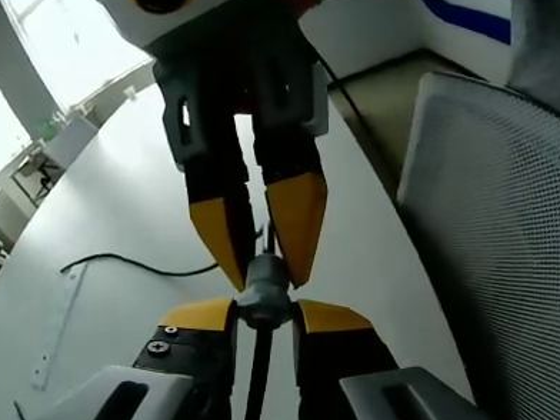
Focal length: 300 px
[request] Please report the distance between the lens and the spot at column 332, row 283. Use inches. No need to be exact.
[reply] 13 inches
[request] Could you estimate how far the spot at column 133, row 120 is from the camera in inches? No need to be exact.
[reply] 50 inches
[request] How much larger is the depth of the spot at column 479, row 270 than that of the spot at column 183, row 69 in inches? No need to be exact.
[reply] 4 inches
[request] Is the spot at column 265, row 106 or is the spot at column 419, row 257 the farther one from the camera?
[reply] the spot at column 419, row 257
